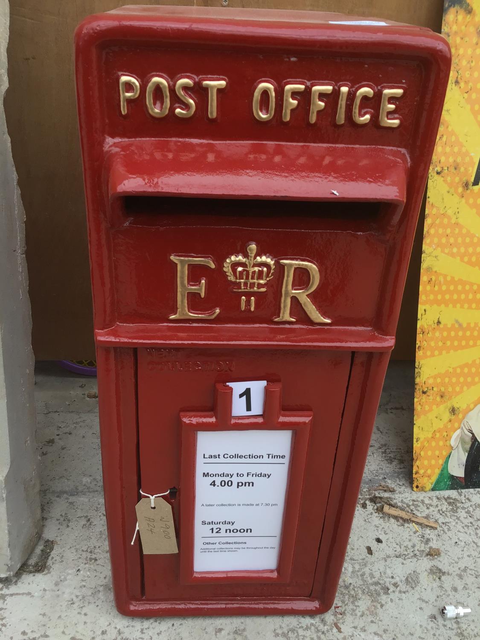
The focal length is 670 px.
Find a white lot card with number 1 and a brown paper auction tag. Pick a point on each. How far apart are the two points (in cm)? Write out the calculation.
White lot card with number 1: at (248, 397), depth ≈ 63.6 cm
Brown paper auction tag: at (156, 527), depth ≈ 69.4 cm
Gap across the image ≈ 17.0 cm
Depth gap = 69.4 - 63.6 = 5.8 cm
Distance = √(gap across the image² + depth gap²) = √(17.0² + 5.8²) = 18.0 cm
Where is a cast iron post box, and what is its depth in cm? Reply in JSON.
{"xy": [246, 284], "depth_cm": 57.8}
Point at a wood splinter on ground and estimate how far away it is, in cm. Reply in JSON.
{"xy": [408, 516], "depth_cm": 91.4}
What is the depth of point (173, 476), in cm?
67.8
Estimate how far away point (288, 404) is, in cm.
64.7
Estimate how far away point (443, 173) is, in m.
0.880
